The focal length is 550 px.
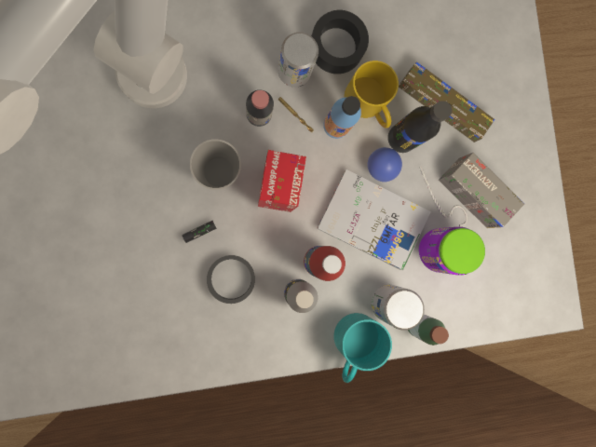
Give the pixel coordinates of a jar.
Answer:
[452, 250]

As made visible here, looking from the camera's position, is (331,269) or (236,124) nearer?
(331,269)

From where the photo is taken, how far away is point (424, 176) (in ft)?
3.627

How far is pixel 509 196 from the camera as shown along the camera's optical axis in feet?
3.439

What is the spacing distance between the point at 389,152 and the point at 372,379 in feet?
2.688

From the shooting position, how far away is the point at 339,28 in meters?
1.105

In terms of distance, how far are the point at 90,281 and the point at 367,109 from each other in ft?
2.013

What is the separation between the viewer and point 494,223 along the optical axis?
3.505 feet

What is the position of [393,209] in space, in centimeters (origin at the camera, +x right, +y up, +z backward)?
(18.6, 2.8, -108.1)

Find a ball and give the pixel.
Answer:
(385,164)

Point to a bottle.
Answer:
[301, 295]

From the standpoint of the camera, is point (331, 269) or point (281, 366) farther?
point (281, 366)

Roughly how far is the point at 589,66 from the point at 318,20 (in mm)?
1490

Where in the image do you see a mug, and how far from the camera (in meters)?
(373, 89), 1.104 meters

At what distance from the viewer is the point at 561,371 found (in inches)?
79.77

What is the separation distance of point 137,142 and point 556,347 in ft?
5.570

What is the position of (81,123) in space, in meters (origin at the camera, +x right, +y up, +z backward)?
(-0.413, 0.191, -1.054)

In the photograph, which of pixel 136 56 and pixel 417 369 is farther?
pixel 417 369

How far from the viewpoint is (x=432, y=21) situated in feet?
3.690

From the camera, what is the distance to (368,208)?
107.7 centimetres

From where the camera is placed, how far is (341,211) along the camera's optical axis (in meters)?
1.072
